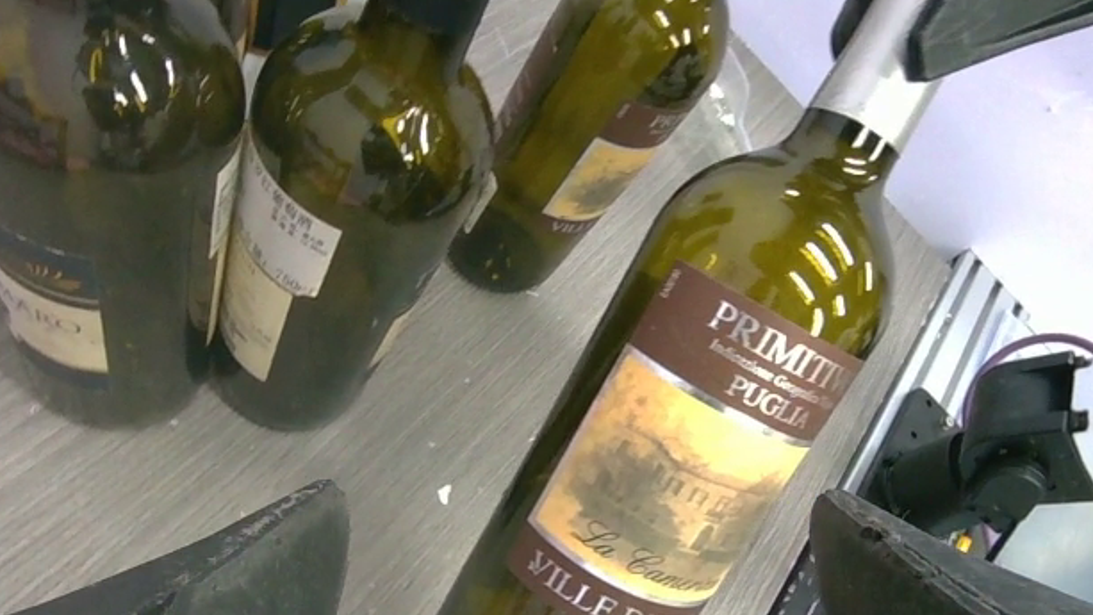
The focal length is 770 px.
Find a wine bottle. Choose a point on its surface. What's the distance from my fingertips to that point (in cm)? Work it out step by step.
Where the fingertips would meet: at (576, 502), depth ≈ 14.9 cm
Wine bottle: at (733, 337), depth ≈ 19.4 cm
Forward = object depth − fingertip depth = 19.4 − 14.9 = 4.5 cm
Right of the fingertips ≈ 3.9 cm
Down from the fingertips ≈ -3.6 cm
Total distance = √(forward² + right² + down²) = √(4.5² + 3.9² + (-3.6)²) = 7.0 cm
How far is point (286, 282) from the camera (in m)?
0.261
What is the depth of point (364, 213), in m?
0.227
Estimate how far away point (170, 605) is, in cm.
8.8
